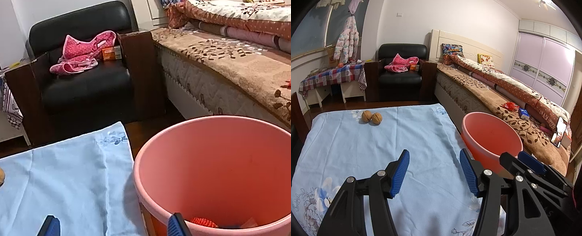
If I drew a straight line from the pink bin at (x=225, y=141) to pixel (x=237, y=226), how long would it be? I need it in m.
0.170

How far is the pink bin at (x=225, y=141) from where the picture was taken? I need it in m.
0.374

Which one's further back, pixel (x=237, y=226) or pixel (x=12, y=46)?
pixel (x=12, y=46)

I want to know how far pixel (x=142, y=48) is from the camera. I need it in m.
1.416

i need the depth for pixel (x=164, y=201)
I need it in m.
0.340

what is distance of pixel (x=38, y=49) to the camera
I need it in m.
1.780

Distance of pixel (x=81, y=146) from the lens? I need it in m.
0.413

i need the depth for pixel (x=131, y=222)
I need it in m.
0.249

